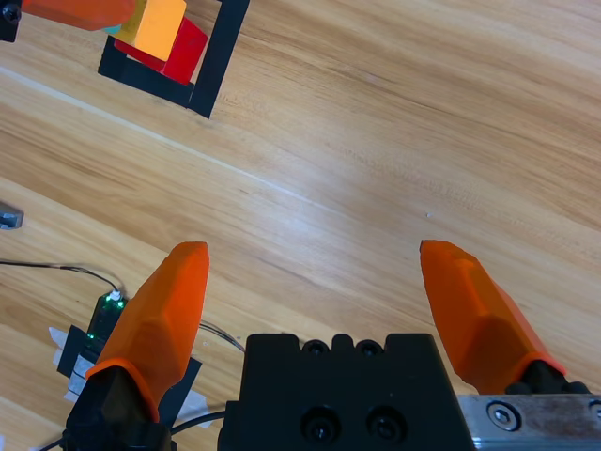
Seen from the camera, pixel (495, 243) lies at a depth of 10.8 inches.
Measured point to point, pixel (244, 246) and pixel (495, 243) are 7.7 inches apart.
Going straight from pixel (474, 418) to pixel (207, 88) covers 11.1 inches.
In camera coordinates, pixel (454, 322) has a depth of 4.7 inches.
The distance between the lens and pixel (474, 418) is 2.9 inches.
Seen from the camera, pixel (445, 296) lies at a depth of 5.0 inches.
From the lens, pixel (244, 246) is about 12.1 inches away.
